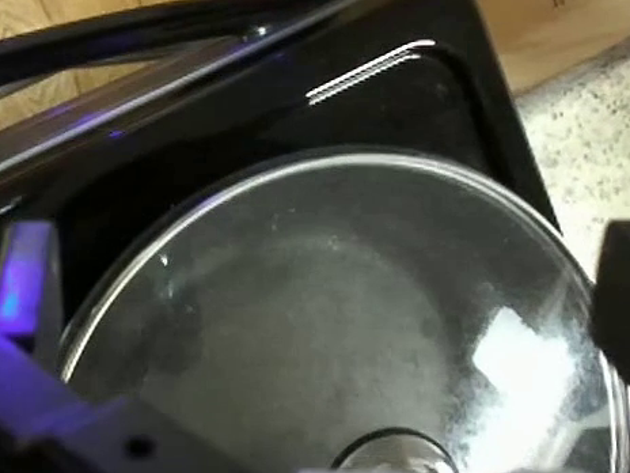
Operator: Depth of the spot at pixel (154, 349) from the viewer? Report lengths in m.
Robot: It's about 0.363m away.
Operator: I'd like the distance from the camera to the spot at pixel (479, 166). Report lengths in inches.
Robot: The camera is 19.3in from the spot at pixel (479, 166).
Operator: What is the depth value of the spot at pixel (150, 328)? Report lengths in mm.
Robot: Roughly 357mm.
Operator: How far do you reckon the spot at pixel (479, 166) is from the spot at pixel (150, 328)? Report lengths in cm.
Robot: roughly 20.1cm
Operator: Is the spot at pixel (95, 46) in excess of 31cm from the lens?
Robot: Yes.
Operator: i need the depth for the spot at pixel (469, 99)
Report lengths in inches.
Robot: It's 19.0in away.
